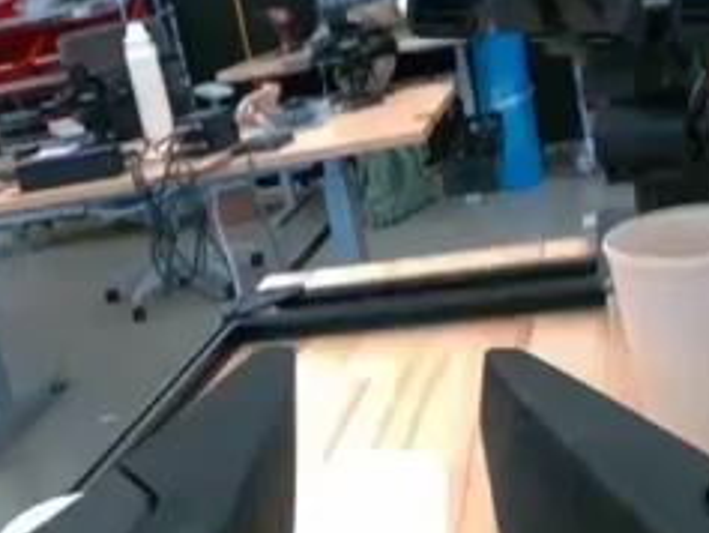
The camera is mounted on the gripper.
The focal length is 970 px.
When the point at (318, 411) and the point at (510, 423) are compared by camera distance, the farther is the point at (318, 411).
Of the point at (40, 492) and the point at (88, 52), the one sitting further away is the point at (88, 52).
The distance from the camera to the point at (13, 393) is 3.09 meters.
Measured from the camera, the farther of the point at (402, 492) and the point at (100, 151) is the point at (100, 151).
From the point at (88, 52) to the point at (13, 393) it is 1.12 meters.
